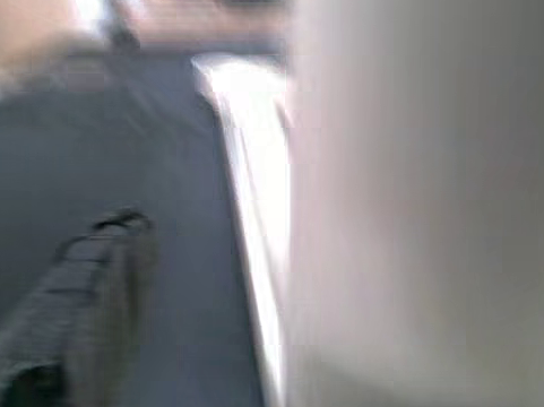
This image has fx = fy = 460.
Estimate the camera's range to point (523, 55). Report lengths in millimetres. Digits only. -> 72
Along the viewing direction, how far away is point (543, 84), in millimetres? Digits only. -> 74
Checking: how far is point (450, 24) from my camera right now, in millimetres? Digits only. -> 73
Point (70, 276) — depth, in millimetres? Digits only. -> 72
